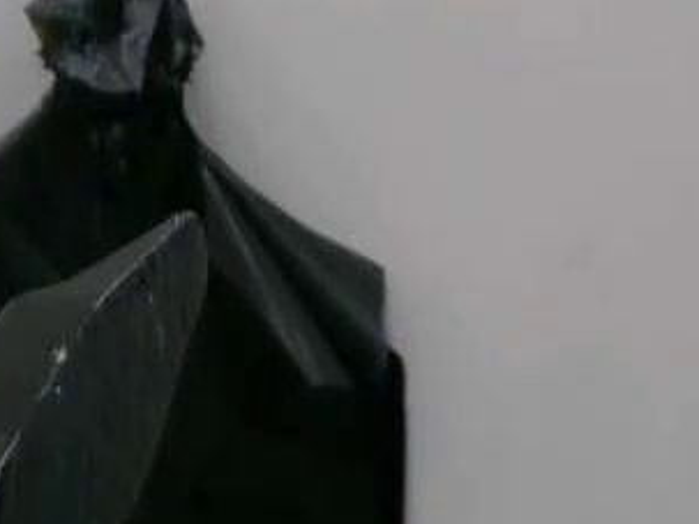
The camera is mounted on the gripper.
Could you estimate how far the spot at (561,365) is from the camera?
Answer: 15.8 in
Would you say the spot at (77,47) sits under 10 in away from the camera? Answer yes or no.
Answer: No
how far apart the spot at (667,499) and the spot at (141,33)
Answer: 13.0 in
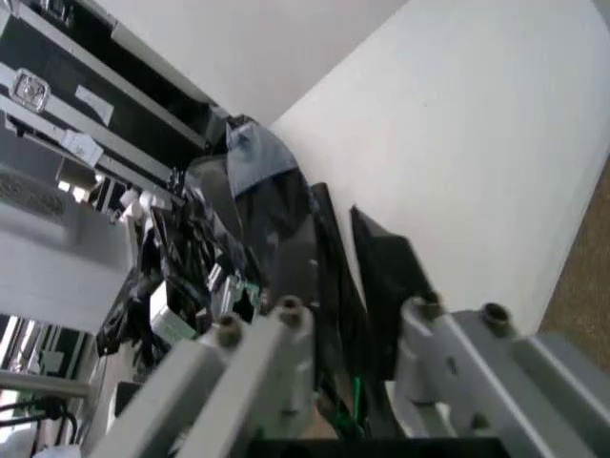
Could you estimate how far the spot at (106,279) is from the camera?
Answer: 56.2 in
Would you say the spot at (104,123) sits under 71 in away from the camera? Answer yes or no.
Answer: Yes
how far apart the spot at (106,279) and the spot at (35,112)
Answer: 27.5 in
